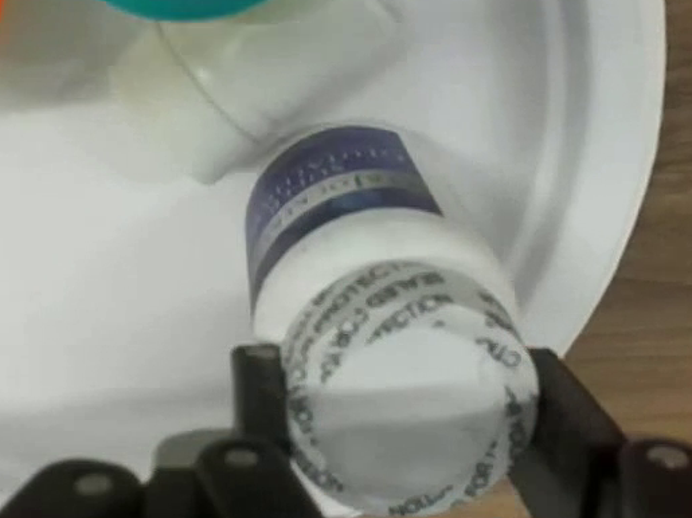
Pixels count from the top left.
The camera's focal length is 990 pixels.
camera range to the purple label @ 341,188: 17.7 centimetres.
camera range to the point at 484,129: 22.4 centimetres.
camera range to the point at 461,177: 22.9 centimetres.
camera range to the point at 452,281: 15.1 centimetres.
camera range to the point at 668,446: 13.5 centimetres.
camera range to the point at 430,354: 14.6 centimetres.
